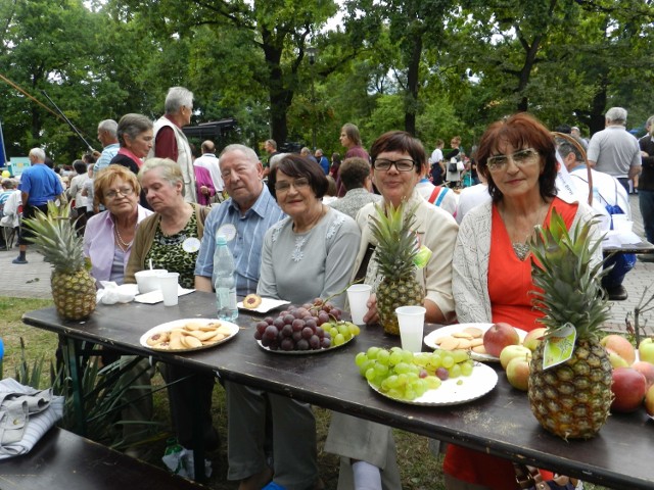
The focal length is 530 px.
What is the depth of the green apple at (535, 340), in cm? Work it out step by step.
Endpoints: (545, 328), (529, 349)
Actual span ≈ 9.3 cm
Span in the image = √((545 − 529)² + (349 − 328)²) = 26 px
Depth = focal length × actual span / span in the image = 530 × 9.3 / 26 = 189.6 cm
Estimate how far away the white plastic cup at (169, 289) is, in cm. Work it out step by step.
Endpoints: (169, 272), (170, 306)
Actual span ≈ 18.9 cm
Span in the image = √((170 − 169)² + (306 − 272)²) = 34 px
Depth = focal length × actual span / span in the image = 530 × 18.9 / 34 = 294.6 cm
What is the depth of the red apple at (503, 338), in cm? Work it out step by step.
Endpoints: (484, 349), (515, 328)
Actual span ≈ 13.3 cm
Span in the image = √((515 − 484)² + (349 − 328)²) = 37 px
Depth = focal length × actual span / span in the image = 530 × 13.3 / 37 = 190.5 cm
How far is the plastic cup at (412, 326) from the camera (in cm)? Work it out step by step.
Endpoints: (412, 305), (410, 351)
Actual span ≈ 17.8 cm
Span in the image = √((412 − 410)² + (351 − 305)²) = 46 px
Depth = focal length × actual span / span in the image = 530 × 17.8 / 46 = 205.1 cm
